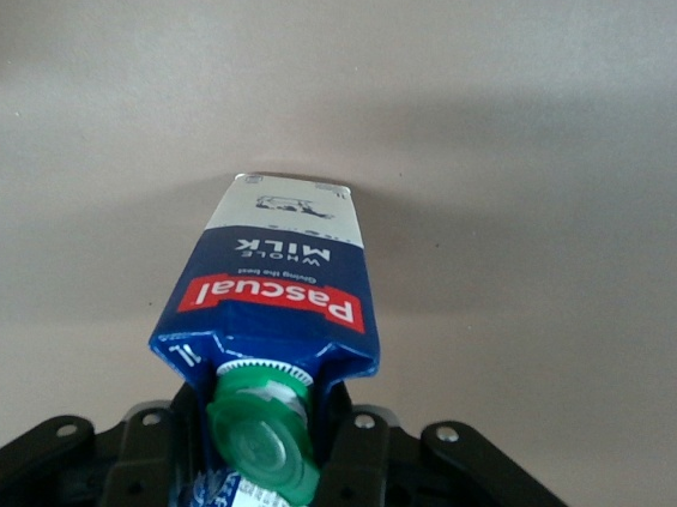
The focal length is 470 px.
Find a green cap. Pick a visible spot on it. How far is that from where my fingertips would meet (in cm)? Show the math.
Where the fingertips would meet: at (268, 400), depth ≈ 16.4 cm
Green cap: at (258, 426), depth ≈ 11.9 cm
Forward = object depth - fingertip depth = 11.9 - 16.4 = -4.5 cm
Right of the fingertips ≈ 0.0 cm
Down from the fingertips ≈ -1.0 cm
Distance = √(forward² + right² + down²) = √((-4.5)² + 0.0² + (-1.0)²) = 4.6 cm
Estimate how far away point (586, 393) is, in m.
0.36
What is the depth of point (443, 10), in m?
0.29
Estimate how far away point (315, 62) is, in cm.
30.2
